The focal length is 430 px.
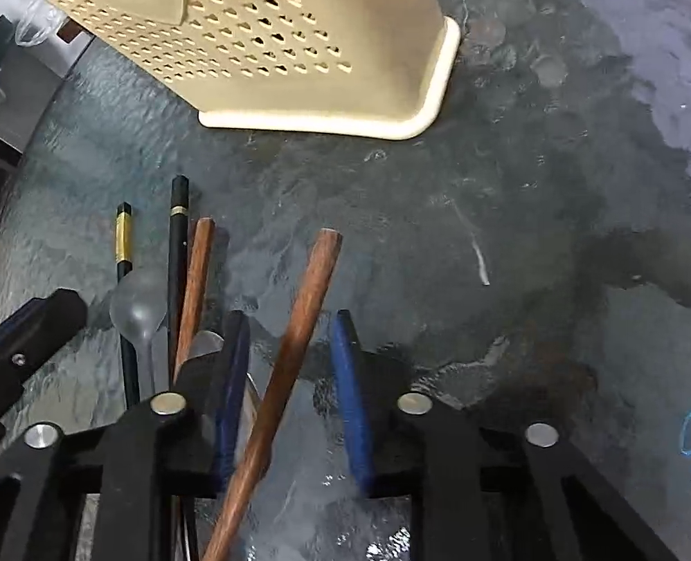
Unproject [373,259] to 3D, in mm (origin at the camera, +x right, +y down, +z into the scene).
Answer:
(9, -7, 141)

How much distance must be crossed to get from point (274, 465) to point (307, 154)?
12.0cm

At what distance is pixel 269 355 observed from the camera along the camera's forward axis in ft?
0.484

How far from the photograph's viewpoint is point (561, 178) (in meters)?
0.119

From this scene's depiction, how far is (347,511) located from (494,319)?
0.072 meters

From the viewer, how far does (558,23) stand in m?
0.131

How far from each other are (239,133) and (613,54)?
0.563ft

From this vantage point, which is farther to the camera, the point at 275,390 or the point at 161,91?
the point at 161,91

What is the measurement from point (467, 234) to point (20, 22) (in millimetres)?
968

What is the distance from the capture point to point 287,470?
131 millimetres

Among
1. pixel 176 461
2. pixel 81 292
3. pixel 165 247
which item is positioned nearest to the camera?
pixel 176 461

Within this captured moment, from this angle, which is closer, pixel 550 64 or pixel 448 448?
pixel 448 448

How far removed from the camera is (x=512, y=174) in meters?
0.127

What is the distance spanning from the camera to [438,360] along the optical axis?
12.1 centimetres

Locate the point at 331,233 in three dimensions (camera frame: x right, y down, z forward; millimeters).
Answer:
(-4, -14, 126)

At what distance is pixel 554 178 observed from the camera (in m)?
0.120

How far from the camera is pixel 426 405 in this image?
8.4cm

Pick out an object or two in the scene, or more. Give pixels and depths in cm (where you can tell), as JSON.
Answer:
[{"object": "clear spoon", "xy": [140, 313]}, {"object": "brown wooden chopstick", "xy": [309, 292], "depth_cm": 12.4}]
